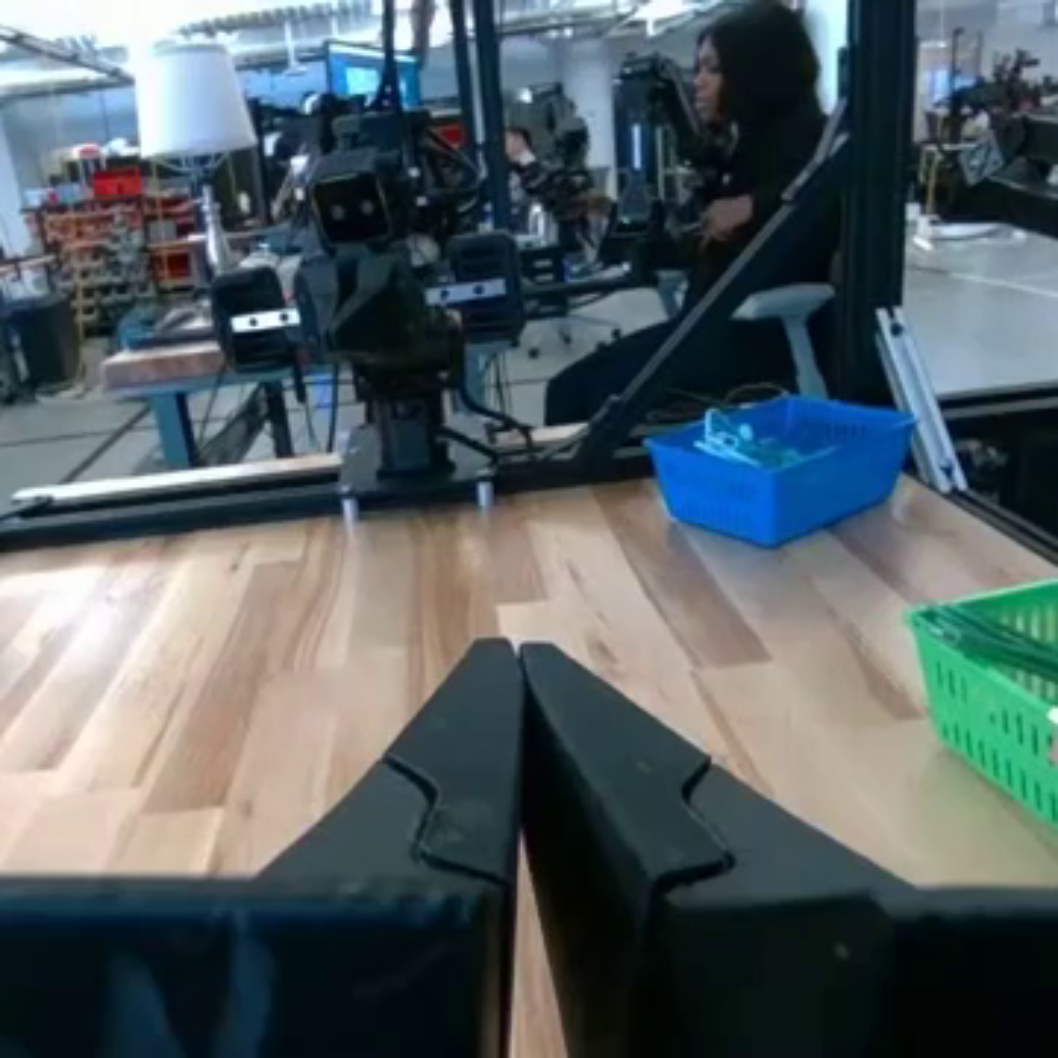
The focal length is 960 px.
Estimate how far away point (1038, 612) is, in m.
0.39
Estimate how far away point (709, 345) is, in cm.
73.8
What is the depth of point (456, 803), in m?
0.07
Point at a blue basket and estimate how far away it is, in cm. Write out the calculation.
Pixel: (759, 504)
Opposite edges: (669, 506), (913, 427)
Span in pixels = sqrt((913 - 669)^2 + (506 - 427)^2) = 256 px
Real span: about 16.8 cm
Distance = focal length * real span / span in pixels = 960 * 16.8 / 256 = 63.0 cm
